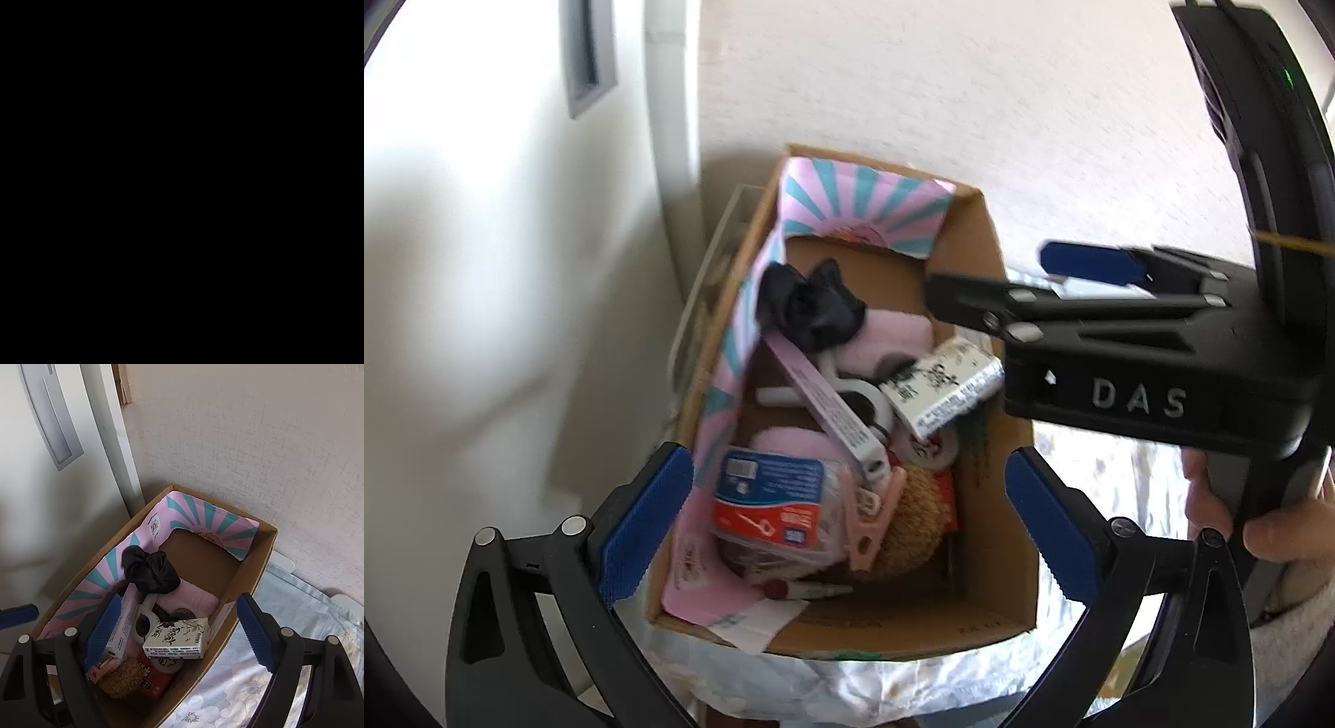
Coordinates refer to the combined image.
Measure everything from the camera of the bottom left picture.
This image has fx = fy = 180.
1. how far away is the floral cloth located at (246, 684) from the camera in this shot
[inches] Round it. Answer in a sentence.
Seen from the camera, the floral cloth located at (246, 684) lies at a depth of 8 inches.
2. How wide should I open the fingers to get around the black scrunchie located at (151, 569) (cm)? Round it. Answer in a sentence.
Edge to edge, the black scrunchie located at (151, 569) spans 6 centimetres.
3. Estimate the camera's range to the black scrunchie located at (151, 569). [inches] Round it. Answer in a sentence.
The black scrunchie located at (151, 569) is at a depth of 8 inches.
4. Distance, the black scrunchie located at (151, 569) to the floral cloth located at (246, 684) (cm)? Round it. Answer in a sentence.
distance from the black scrunchie located at (151, 569) to the floral cloth located at (246, 684) is roughly 23 centimetres
